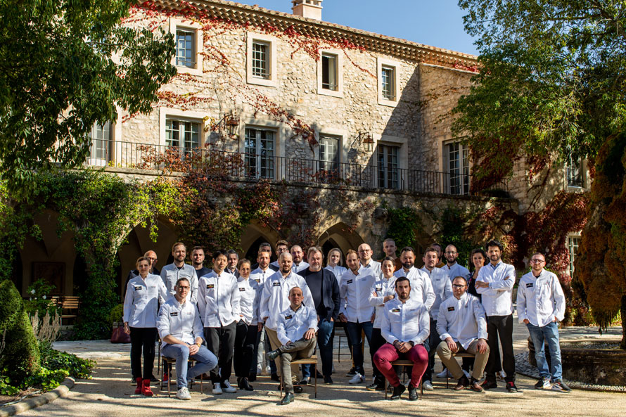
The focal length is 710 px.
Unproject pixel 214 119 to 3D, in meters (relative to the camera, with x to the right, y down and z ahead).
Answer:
(-2.69, -2.43, 19.44)

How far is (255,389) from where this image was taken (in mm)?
8383

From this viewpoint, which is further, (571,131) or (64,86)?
(571,131)

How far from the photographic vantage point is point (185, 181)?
55.6ft

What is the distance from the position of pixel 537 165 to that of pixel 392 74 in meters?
5.39

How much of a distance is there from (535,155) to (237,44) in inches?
361

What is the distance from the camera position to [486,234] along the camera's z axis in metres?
20.9

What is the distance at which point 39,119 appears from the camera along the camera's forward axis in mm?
10234

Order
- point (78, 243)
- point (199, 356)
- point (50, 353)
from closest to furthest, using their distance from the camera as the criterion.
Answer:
point (199, 356), point (50, 353), point (78, 243)

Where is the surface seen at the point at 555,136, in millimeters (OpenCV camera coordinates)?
(5857, -1734, 17281)

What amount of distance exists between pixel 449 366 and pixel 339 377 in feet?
5.47

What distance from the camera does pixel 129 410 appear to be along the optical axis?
7184 millimetres

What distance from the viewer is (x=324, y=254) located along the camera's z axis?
2314cm

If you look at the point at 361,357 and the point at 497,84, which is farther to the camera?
the point at 497,84

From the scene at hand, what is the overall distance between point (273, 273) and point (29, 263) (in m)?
14.3

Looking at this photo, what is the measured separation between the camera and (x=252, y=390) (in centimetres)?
831

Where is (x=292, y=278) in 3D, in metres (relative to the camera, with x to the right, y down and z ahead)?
(-0.24, 0.86, 8.71)

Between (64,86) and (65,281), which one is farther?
(65,281)

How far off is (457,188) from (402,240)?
150 inches

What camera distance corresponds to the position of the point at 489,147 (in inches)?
790

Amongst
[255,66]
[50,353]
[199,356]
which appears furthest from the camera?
[255,66]

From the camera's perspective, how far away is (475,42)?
1819 cm

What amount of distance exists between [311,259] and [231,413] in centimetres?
258
